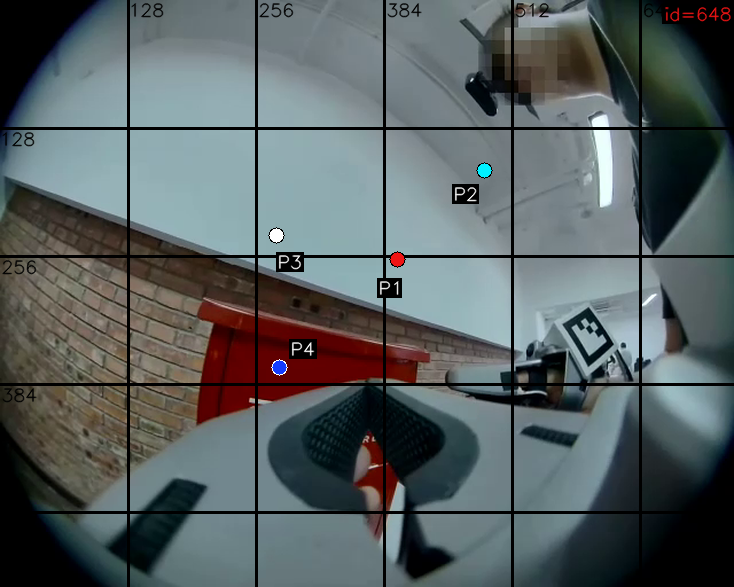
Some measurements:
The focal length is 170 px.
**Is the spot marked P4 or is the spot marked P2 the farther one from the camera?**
The spot marked P2.

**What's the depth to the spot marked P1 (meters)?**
0.779 m.

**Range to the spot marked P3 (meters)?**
0.499 m.

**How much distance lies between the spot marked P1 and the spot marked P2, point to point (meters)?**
1.763 m.

